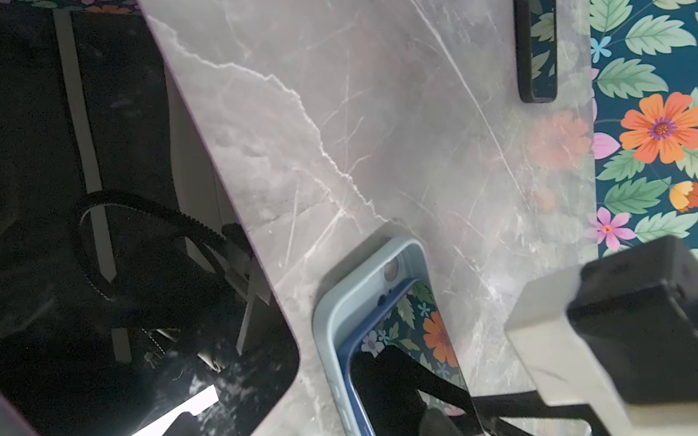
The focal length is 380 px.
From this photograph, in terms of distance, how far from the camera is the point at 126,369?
0.094m

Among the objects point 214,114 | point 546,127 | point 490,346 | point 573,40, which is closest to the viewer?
point 214,114

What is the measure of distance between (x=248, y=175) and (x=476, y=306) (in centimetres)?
20.4

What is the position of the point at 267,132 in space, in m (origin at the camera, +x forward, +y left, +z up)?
(0.138, 0.031, 0.030)

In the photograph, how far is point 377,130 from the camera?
7.37 inches

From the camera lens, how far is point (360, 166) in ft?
0.583

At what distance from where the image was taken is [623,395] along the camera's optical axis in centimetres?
9.9

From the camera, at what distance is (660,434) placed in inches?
3.83

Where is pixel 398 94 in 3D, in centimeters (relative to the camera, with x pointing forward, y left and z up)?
(20.0, -2.5, 6.1)

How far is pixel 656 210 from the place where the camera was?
575 millimetres

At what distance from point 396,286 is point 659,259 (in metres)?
0.118

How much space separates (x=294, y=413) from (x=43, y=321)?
0.098m

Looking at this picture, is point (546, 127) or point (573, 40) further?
point (573, 40)

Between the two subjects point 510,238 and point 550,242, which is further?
point 550,242

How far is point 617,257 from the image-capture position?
10.0 centimetres

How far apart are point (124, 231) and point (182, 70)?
0.168 feet

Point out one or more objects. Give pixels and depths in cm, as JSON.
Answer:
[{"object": "table", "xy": [322, 51], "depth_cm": 15.8}]

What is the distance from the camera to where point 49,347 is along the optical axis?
81mm
